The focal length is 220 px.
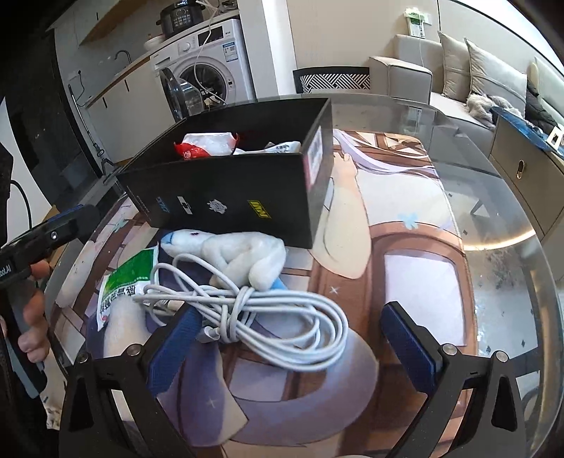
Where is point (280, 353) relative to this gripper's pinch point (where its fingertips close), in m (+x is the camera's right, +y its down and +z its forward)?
(-0.007, 0.018, -0.032)

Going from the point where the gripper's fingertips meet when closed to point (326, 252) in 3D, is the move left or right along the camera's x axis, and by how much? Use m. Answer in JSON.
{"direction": "right", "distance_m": 0.023}

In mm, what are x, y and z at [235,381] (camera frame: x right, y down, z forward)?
(-32, 77, 101)

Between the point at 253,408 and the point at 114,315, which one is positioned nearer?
the point at 253,408

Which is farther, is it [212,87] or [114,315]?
[212,87]

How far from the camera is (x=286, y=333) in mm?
116

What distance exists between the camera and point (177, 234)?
5.38 inches

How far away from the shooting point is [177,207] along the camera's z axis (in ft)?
0.50

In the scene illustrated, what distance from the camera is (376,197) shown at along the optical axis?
0.18 meters

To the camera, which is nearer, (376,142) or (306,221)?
(306,221)

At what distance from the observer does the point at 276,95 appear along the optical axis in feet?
3.07

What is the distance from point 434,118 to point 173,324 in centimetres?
52.6

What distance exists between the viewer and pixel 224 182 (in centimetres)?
12.1

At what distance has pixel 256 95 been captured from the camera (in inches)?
37.48

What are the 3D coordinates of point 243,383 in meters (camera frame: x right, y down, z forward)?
(-0.027, 0.077, 0.100)

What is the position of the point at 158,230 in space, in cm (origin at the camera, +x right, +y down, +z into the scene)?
(-13.8, -1.4, 19.2)

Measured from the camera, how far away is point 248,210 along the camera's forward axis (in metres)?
0.14

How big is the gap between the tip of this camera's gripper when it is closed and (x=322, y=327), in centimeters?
2.4

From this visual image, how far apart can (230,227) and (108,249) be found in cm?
17.9

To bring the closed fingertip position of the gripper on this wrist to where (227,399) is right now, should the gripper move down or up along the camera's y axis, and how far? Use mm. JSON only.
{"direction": "down", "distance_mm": 50}

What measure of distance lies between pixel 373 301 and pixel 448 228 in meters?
0.10

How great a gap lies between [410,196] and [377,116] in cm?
34.5

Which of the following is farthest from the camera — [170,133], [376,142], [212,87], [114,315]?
[212,87]

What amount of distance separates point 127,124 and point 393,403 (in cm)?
212.4

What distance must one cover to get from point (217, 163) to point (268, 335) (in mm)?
102

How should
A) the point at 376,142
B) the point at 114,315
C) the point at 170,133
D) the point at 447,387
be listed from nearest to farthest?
the point at 447,387 → the point at 114,315 → the point at 170,133 → the point at 376,142

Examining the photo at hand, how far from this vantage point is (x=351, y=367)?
0.10 m
